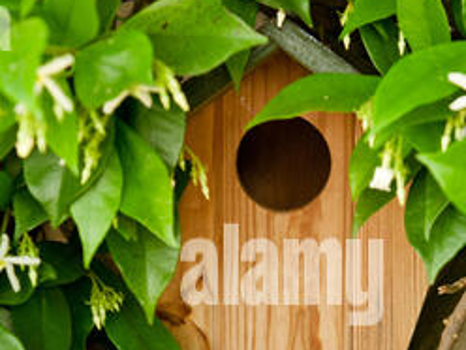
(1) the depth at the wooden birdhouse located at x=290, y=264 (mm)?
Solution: It's 615 millimeters away.
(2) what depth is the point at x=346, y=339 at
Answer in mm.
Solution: I'd say 618 millimeters.
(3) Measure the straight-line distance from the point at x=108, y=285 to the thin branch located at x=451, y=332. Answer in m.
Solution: My estimate is 0.142 meters.
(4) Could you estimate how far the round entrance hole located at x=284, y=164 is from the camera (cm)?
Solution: Somewhere near 63.6 centimeters.
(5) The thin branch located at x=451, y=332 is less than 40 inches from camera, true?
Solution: Yes
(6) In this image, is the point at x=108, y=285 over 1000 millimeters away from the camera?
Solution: No
